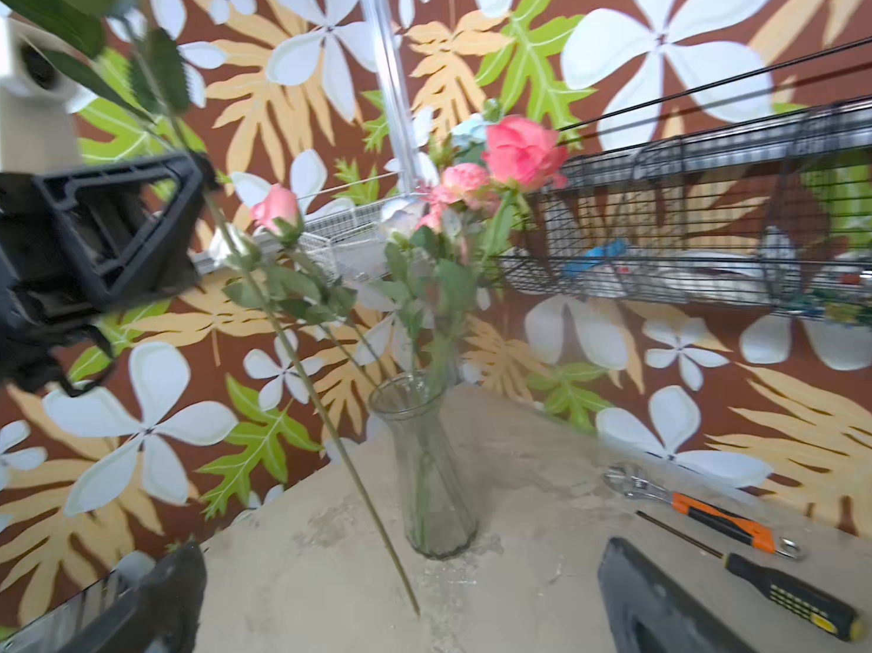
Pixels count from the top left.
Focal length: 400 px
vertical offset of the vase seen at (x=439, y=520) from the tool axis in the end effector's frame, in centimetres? Down by 33.5 centimeters
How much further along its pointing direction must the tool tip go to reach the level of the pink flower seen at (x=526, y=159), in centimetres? Approximately 30.5 centimeters
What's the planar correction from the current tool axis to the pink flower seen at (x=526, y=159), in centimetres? Right by 10.5 centimeters, up by 6.3 centimeters
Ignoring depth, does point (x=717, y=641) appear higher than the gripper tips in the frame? Nope
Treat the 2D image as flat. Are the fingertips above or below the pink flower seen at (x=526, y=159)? Below
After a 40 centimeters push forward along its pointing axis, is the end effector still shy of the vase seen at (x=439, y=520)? Nope
